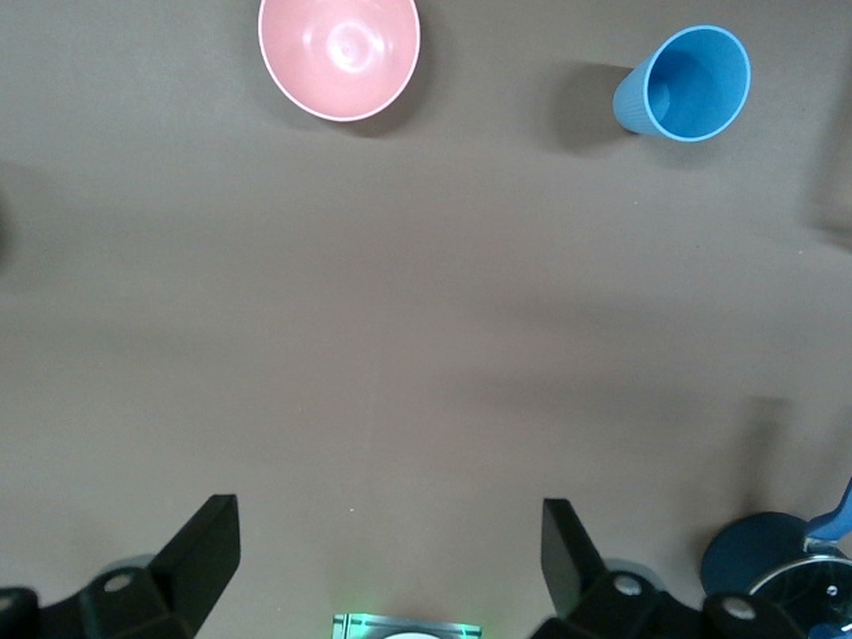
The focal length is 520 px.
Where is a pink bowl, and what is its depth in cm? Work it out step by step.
Pixel: (341, 56)
Endpoints: (265, 60), (416, 60)
Apparent size = 416 − 265 = 151 px
Actual size ≈ 12.8 cm
Depth = focal length × actual size / apparent size = 520 × 12.8 / 151 = 44.1 cm
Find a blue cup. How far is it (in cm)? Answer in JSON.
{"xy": [684, 93], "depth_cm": 46.4}
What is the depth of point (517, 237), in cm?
52.8
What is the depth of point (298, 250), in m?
0.530
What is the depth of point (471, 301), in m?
0.547
